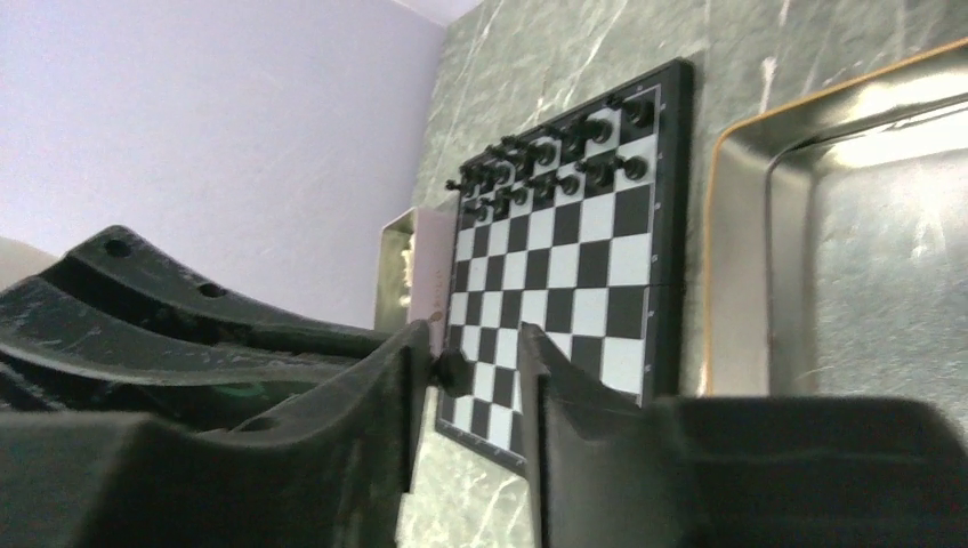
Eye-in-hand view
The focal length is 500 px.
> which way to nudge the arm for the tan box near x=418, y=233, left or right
Left, that's it.
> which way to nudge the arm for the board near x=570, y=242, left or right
Right, that's it.
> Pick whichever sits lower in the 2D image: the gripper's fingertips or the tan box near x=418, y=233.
In the 2D image, the gripper's fingertips appear lower than the tan box near x=418, y=233.
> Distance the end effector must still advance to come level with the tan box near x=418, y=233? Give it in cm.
29.5 cm from the fingertips.
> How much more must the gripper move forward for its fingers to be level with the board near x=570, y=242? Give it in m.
The board near x=570, y=242 is 0.169 m ahead.
